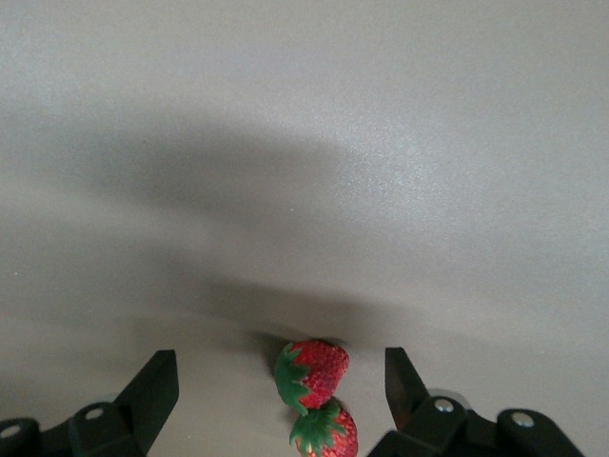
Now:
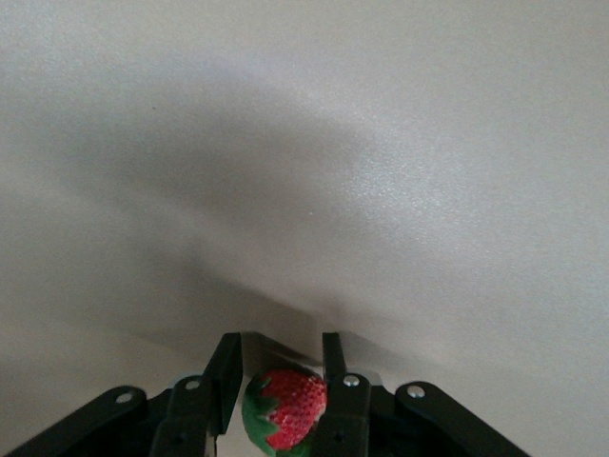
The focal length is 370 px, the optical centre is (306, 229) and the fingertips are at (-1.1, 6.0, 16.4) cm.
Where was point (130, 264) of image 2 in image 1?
[138, 264]
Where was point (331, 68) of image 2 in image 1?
[311, 82]
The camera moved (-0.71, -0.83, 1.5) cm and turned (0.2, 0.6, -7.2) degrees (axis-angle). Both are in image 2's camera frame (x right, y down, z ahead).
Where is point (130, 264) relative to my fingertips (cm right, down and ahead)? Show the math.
Same point in image 1: (138, 264)
Lens distortion: small
With the camera's turn undone = (138, 264) rotated by (-0.2, -0.6, 7.2) degrees = (130, 244)
Shift in y = 244 - 264 = -20 px
Pixels from centre = 244 - 229 = 15 px
Depth = (focal length * move down - pixels from centre * move ahead) / shift = (370 * (-0.83) - 15 * 1.5) / (-20) = (-307.1 - 22.5) / (-20) = -329.6 / (-20) = 16.5 cm
Right of the camera = (x - centre x) * depth / focal length = (130 - 306) * 16.5 / 370 = -7.8 cm
Down from the camera = (y - centre y) * depth / focal length = (264 - 229) * 16.5 / 370 = 1.6 cm
From the fingertips = (right, down, depth) - fingertips = (-7.8, 1.6, 16.5) - (-1.1, 6.0, 16.4) = (-6.7, -4.4, 0.1) cm
If I closed now, would that point be between the fingertips? no
